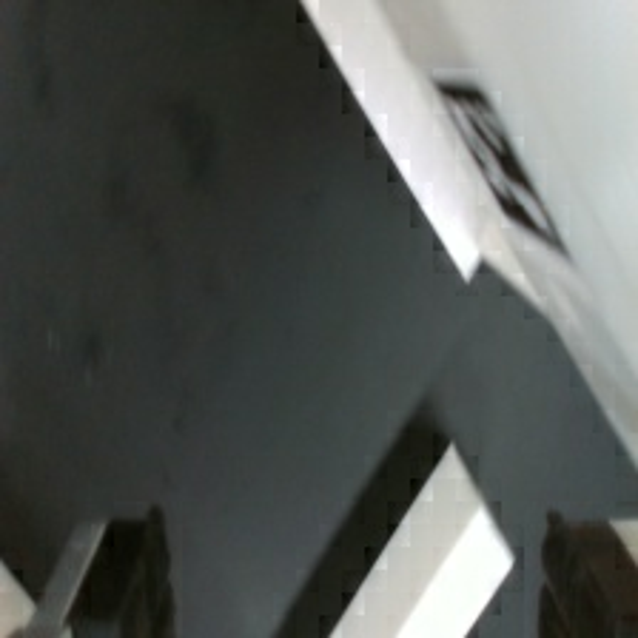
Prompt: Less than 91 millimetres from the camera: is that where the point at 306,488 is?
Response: Nope.

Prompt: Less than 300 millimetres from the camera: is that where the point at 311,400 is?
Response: Yep.

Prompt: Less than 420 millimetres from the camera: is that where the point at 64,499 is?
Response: Yep.

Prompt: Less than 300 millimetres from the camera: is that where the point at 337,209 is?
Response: Yep.

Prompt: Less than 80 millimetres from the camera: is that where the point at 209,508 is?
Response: Nope.

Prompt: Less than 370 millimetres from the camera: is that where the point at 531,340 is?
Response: Yep.

